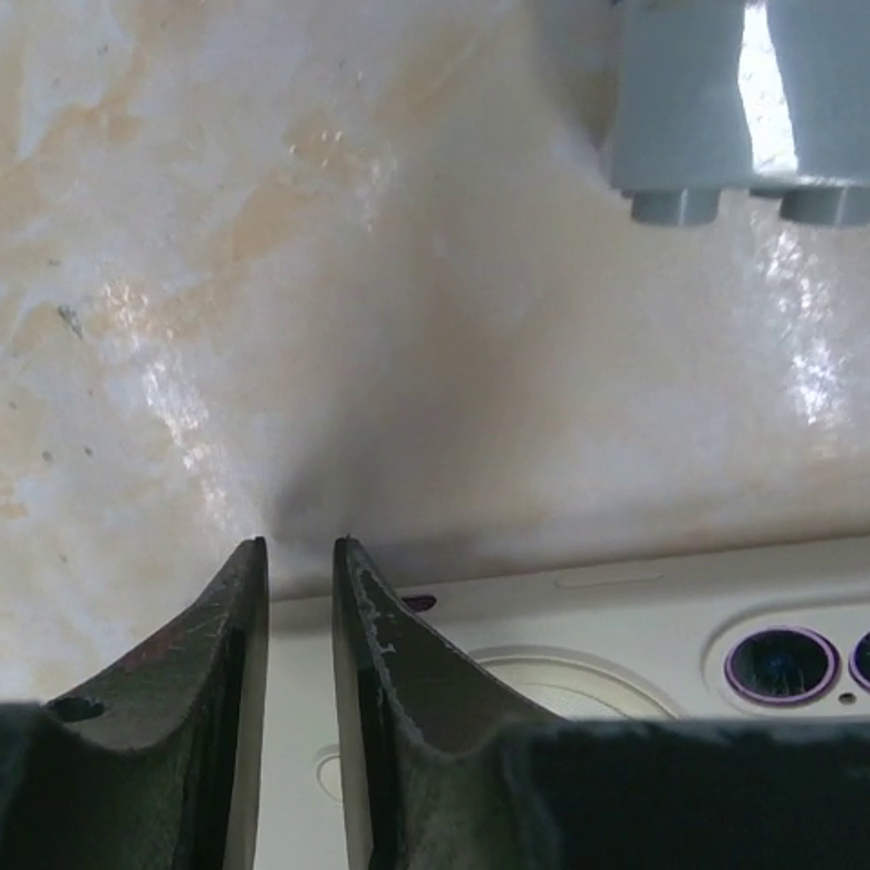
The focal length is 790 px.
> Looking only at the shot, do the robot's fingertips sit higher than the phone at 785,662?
yes
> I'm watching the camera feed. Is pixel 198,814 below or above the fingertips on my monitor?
below
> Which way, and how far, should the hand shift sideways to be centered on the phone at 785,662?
78 mm to the right
